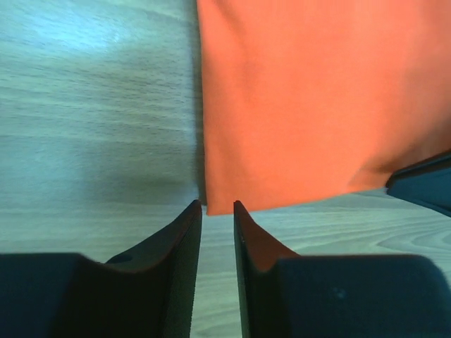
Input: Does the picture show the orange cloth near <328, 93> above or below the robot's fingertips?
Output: above
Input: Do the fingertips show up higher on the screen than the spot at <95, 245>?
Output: yes
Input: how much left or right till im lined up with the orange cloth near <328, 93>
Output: right 7.2 cm
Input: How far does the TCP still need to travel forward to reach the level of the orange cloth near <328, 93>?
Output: about 7.2 cm
